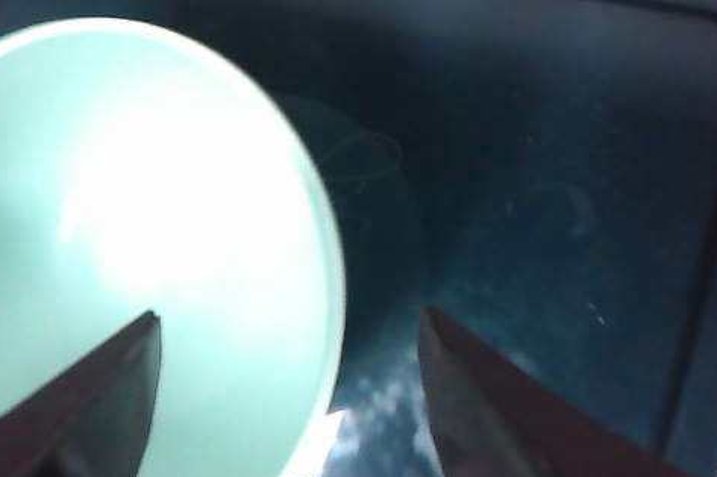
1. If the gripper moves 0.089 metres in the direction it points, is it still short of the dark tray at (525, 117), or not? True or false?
false
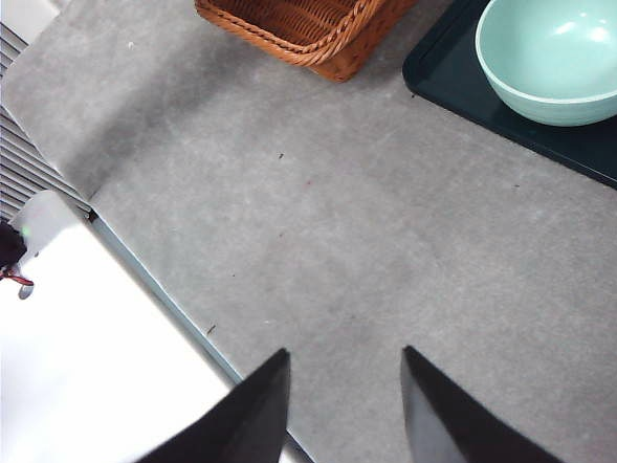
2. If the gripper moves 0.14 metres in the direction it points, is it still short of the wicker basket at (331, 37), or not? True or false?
true
